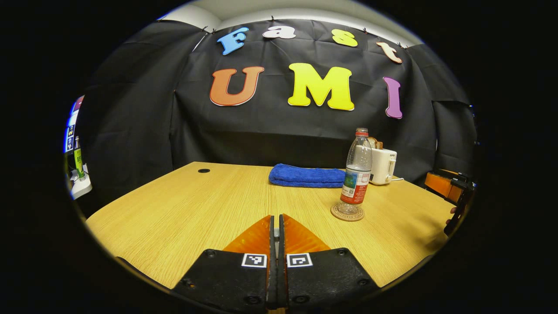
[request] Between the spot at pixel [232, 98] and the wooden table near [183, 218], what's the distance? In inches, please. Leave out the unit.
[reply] 25.9
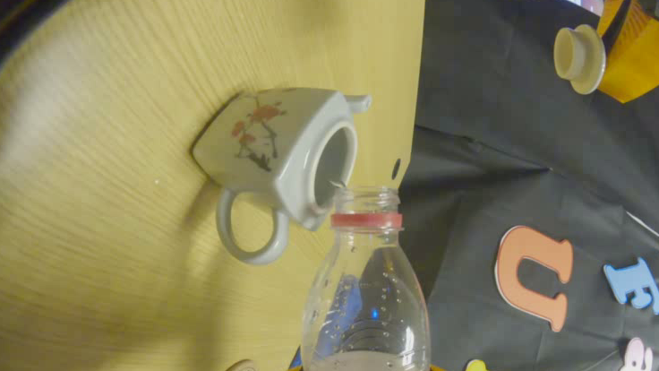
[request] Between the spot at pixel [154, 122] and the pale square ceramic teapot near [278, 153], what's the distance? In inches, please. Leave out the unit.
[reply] 3.0
